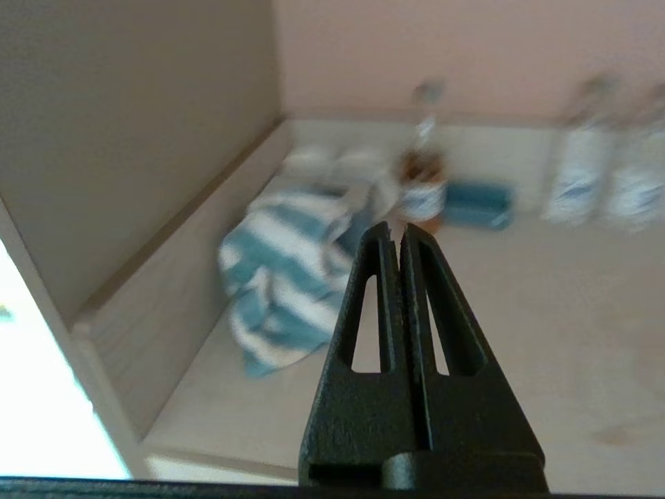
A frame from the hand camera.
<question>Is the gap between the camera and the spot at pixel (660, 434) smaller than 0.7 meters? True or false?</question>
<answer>True</answer>
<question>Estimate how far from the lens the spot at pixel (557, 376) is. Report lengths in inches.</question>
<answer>17.9 inches</answer>
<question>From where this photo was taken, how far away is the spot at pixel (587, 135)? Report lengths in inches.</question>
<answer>24.5 inches</answer>
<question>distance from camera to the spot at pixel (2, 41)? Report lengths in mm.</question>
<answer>284 millimeters</answer>
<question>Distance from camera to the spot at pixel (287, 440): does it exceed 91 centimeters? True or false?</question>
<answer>False</answer>
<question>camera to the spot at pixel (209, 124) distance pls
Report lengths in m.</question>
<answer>0.526 meters</answer>
